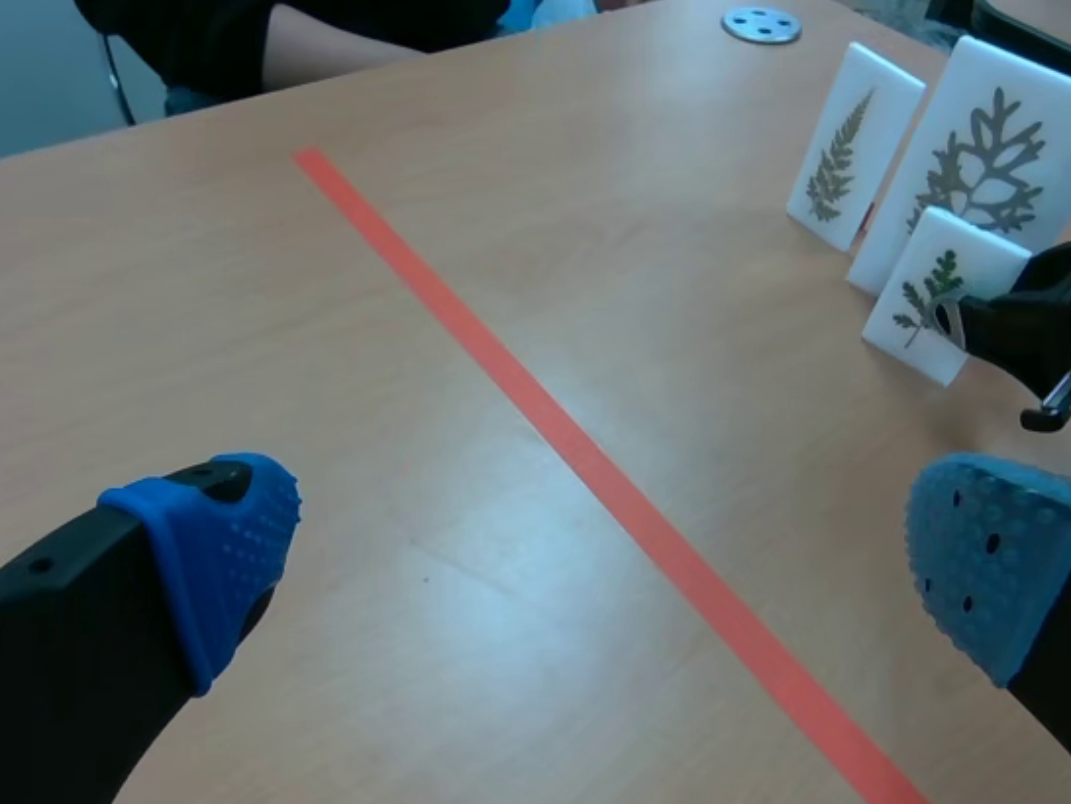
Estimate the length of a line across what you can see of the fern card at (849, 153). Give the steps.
Actual size ≈ 11.1 cm
Endpoints: (816, 233), (888, 62)
Size in pixels = sqrt((888 - 816)^2 + (233 - 62)^2) = 186 px
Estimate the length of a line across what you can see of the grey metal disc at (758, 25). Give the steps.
Actual size ≈ 7.9 cm
Endpoints: (722, 25), (801, 25)
Size in pixels = 801 - 722 = 79 px
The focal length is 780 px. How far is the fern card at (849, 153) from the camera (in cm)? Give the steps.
Depth = focal length * actual size / size in pixels = 780 * 11.1 / 186 = 46.5 cm
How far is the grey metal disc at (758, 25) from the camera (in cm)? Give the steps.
Depth = focal length * actual size / size in pixels = 780 * 7.9 / 79 = 78.0 cm
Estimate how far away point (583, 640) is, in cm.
32.5
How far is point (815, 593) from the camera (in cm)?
34.6
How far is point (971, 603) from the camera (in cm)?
9.5
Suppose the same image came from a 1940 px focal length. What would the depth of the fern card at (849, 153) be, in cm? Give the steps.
Depth = focal length * actual size / size in pixels = 1940 * 11.1 / 186 = 115.8 cm
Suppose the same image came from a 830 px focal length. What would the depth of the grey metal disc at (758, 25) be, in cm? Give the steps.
Depth = focal length * actual size / size in pixels = 830 * 7.9 / 79 = 83.0 cm
